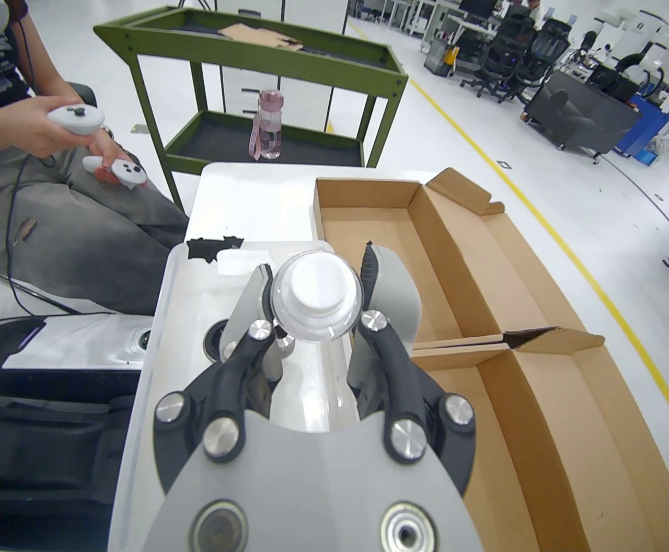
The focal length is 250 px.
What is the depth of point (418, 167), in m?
1.806
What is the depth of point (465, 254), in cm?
39.3
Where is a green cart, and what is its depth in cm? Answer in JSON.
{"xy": [250, 56], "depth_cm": 53.4}
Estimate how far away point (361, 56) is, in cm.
76.9
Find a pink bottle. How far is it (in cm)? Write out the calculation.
Location: (266, 125)
Opposite edges: (253, 124), (281, 126)
Apparent span = sqrt((281 - 253)^2 + (126 - 124)^2) = 28 px
Real span ≈ 9.6 cm
Distance from the camera = focal length * real span / apparent span = 250 * 9.6 / 28 = 85.7 cm
